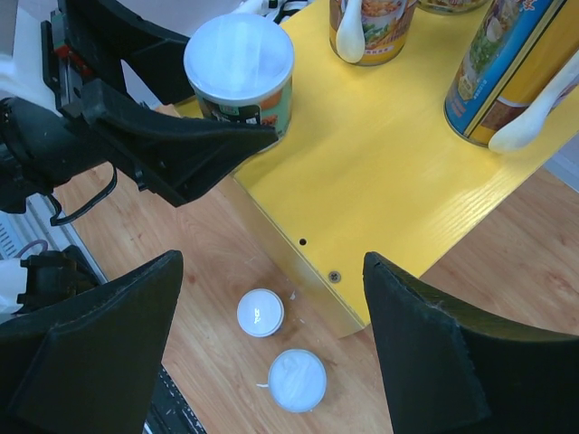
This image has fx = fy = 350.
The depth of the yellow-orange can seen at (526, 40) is 17.9 cm.
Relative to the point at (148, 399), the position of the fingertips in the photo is higher.
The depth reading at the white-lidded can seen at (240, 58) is 21.4 cm.
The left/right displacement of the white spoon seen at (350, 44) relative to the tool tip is 5.5 cm right.
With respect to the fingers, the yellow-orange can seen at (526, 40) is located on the right.
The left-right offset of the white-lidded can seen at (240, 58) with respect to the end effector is 2.2 cm left.
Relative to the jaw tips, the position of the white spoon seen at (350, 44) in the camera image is higher.
